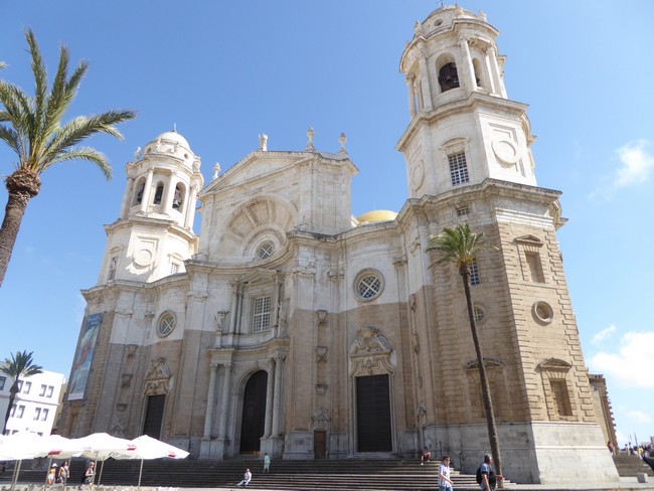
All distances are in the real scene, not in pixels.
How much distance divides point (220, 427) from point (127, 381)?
914cm

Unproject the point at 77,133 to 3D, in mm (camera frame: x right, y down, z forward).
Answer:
(-8346, -3760, 16188)

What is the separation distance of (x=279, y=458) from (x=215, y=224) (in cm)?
1849

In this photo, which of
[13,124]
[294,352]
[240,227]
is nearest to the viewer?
[13,124]

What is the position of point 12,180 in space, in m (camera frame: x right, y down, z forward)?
(-9.34, -1.93, 14.34)

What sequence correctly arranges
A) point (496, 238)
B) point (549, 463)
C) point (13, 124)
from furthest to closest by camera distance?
1. point (496, 238)
2. point (549, 463)
3. point (13, 124)

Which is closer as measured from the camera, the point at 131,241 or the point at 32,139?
the point at 32,139

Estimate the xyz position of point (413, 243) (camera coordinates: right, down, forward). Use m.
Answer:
(4.73, -0.08, 26.58)

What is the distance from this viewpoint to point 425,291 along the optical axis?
80.1ft

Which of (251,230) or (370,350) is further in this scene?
(251,230)

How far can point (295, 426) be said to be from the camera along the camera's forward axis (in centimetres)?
2638

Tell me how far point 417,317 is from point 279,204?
49.6 ft

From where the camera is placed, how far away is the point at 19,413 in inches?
2635

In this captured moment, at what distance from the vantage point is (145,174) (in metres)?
43.3

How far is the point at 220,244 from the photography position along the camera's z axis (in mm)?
37312

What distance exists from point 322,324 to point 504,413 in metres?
11.9

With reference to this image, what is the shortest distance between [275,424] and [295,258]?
9.99 metres

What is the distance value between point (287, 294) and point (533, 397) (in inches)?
639

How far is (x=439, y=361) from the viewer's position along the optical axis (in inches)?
897

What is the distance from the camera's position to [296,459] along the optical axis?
83.6ft

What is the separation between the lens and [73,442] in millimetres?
16406

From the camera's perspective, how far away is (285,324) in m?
30.8

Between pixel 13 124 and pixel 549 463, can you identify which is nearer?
pixel 13 124
